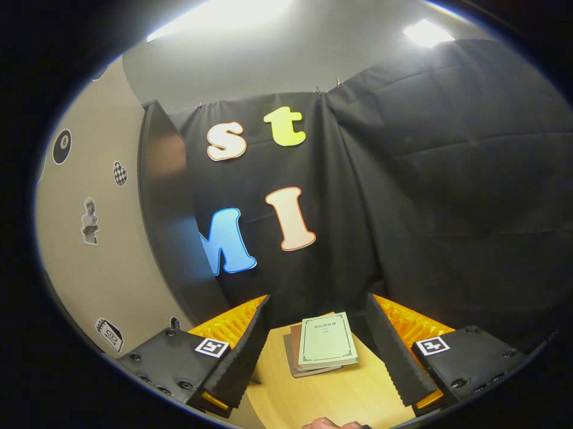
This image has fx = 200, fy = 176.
The range from the camera to the surface at column 465, row 292 is 39.4 centimetres.
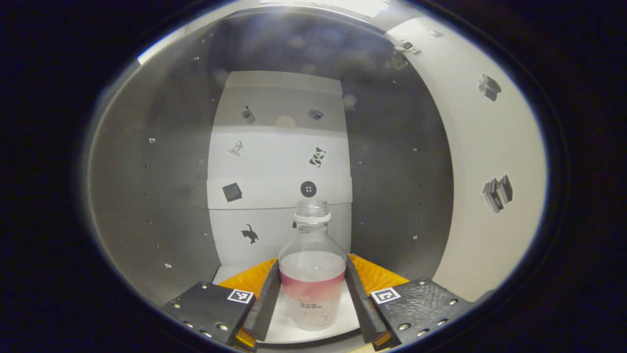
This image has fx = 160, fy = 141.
The range from the camera to the surface at column 262, row 201 is 34.6 centimetres.
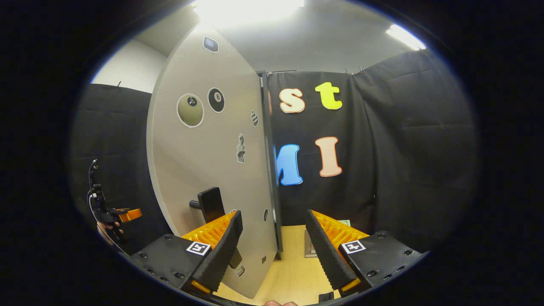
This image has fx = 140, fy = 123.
The range from the camera to the surface at column 338, row 143 is 90.6 centimetres.
